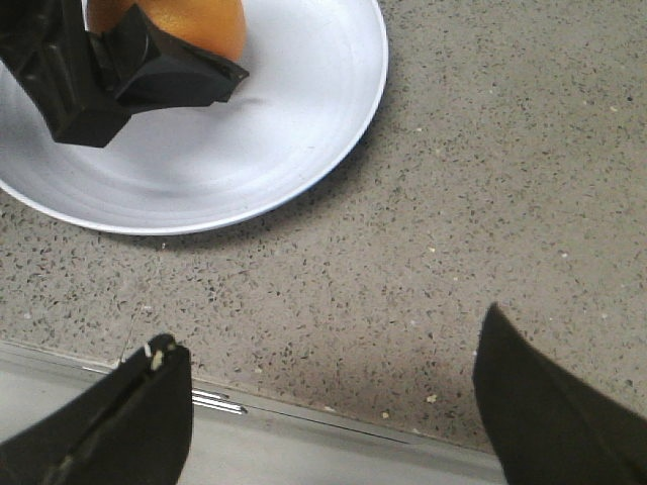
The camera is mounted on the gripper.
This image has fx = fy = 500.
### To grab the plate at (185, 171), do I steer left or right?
It's left for the plate at (185, 171).

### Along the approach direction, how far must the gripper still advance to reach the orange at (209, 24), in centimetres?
About 15.6 centimetres, forward only.

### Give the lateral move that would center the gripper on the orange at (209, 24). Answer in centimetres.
Maybe 5.6 centimetres left.

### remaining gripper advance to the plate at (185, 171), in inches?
The plate at (185, 171) is 6.3 inches ahead.

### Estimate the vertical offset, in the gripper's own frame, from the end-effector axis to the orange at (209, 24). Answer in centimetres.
It's 7.9 centimetres up in the gripper's frame.

